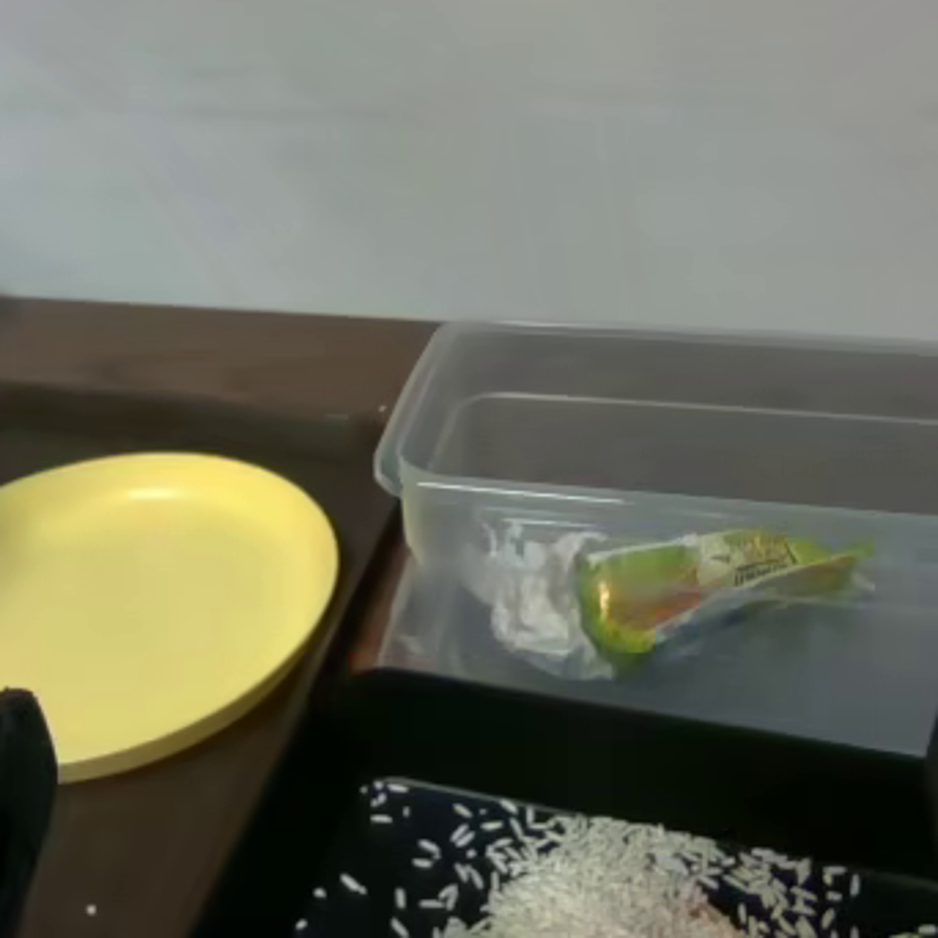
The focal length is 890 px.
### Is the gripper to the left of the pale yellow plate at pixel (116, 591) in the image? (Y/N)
N.

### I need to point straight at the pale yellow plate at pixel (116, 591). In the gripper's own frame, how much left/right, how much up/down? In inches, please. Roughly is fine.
Left by 6 in; down by 5 in.

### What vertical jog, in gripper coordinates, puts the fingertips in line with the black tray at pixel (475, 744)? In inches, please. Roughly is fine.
Down by 5 in.

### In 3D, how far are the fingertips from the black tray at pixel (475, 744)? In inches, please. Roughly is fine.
8 in.

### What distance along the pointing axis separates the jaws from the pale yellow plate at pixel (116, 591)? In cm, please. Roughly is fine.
23 cm.

